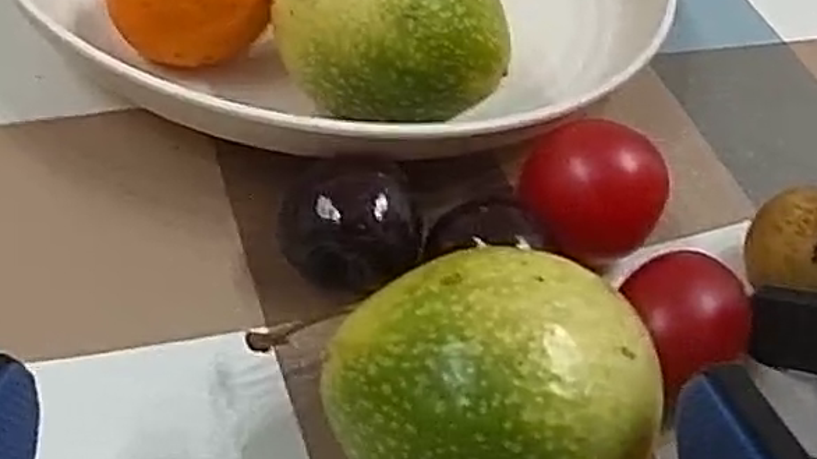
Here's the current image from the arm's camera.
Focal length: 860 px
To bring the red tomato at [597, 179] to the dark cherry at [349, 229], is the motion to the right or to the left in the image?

left

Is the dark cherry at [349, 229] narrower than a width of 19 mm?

no

